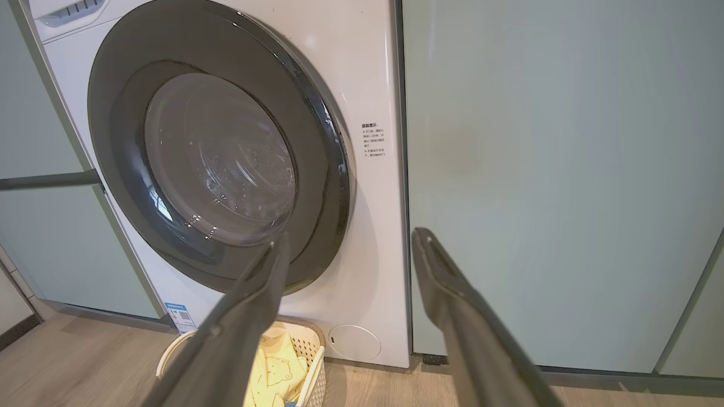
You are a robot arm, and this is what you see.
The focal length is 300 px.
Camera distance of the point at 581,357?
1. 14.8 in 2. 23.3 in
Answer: 2
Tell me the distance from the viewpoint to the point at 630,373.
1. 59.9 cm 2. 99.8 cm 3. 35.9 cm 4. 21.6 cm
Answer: 1
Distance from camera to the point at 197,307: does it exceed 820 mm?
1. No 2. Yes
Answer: 1
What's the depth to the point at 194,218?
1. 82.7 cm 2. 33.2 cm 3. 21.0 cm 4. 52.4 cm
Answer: 4
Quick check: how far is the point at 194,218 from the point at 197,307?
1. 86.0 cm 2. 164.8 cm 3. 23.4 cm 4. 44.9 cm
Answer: 3
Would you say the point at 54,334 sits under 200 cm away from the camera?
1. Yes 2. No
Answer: 1
